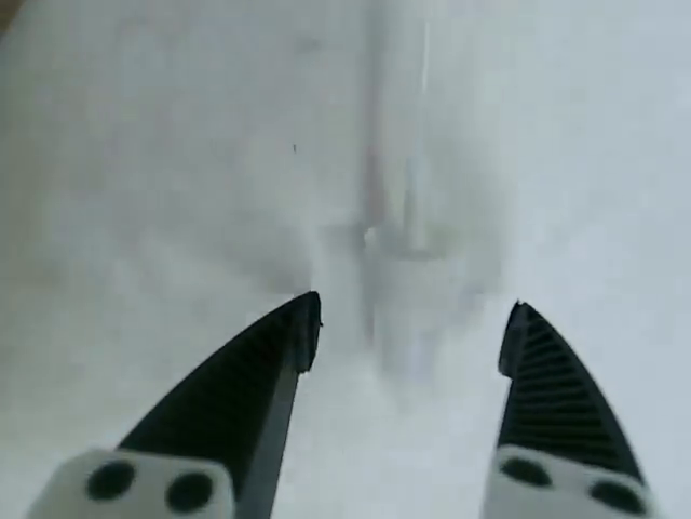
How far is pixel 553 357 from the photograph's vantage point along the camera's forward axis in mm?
107

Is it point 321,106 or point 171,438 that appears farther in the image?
point 321,106

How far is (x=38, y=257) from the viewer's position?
132mm

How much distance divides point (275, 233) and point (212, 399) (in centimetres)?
5.4

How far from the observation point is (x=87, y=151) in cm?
12.4

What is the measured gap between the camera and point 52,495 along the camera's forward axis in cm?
7.1

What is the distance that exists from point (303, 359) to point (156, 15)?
0.294 ft

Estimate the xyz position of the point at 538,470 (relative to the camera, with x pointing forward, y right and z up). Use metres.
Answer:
(0.077, 0.029, -0.033)

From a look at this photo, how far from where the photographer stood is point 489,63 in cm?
12.5

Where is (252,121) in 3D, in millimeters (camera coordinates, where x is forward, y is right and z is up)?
(125, -26, 35)

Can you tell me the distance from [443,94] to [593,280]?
72mm

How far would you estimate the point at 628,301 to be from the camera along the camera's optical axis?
0.151 meters

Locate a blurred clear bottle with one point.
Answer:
[400, 271]

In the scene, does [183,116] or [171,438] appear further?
[183,116]

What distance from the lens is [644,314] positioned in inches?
6.02

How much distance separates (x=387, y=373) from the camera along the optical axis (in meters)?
0.154

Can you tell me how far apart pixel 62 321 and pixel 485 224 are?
4.88 inches
